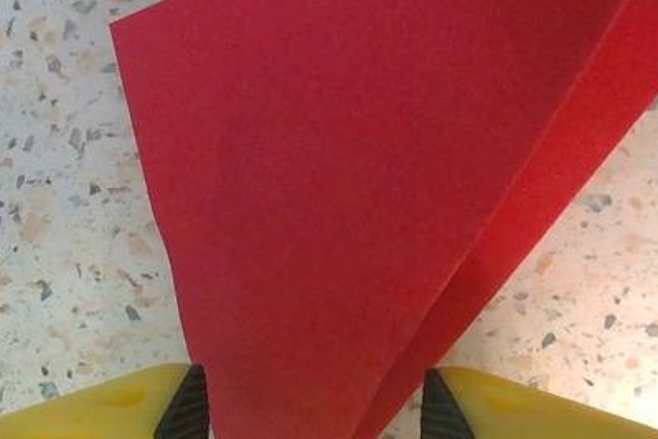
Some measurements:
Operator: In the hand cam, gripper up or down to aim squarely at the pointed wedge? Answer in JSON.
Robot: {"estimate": "up"}
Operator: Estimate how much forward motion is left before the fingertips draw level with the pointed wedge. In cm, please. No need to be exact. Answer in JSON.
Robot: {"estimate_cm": 1}
